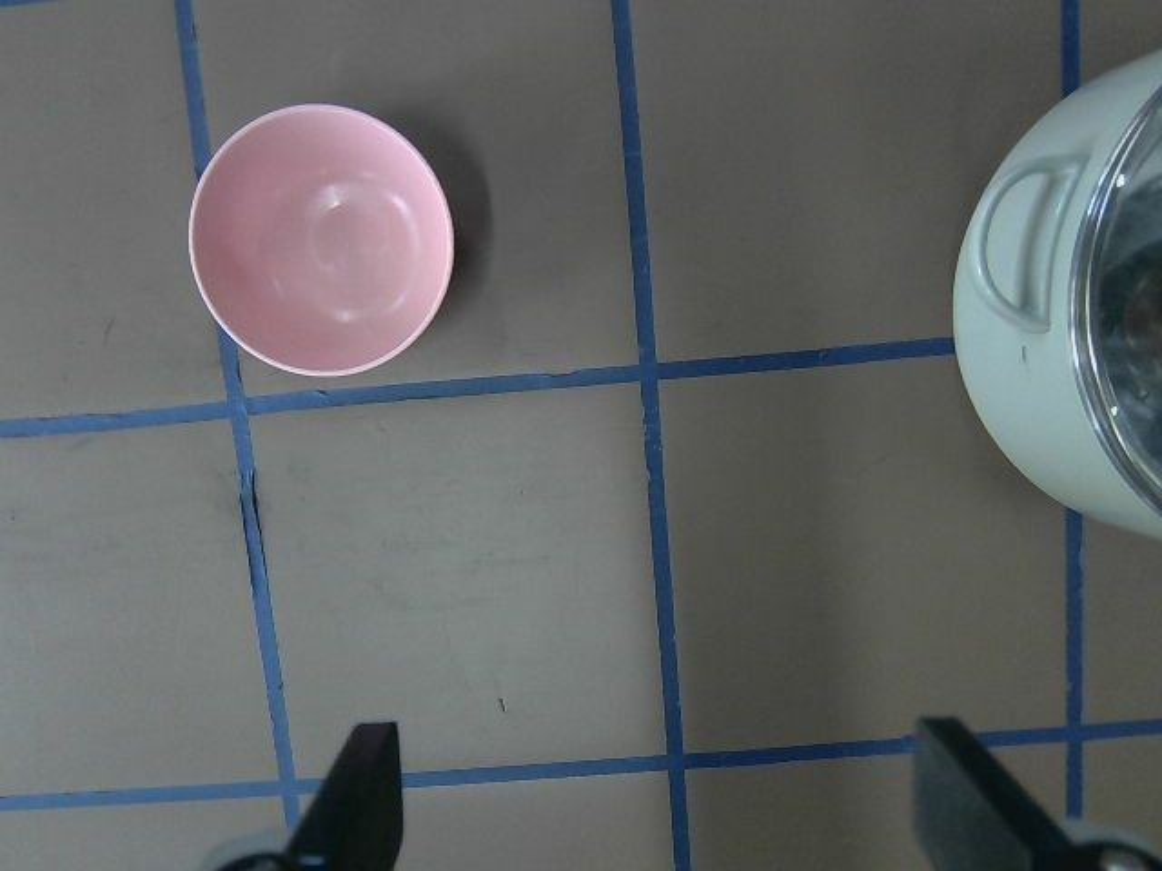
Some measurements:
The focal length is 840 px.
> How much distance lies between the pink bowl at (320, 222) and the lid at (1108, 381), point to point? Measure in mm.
The distance is about 398 mm.
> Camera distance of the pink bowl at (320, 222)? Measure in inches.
Estimated at 18.5 in.
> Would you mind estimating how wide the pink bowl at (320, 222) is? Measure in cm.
13.3 cm wide.
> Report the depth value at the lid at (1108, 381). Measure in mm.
The depth is 351 mm.
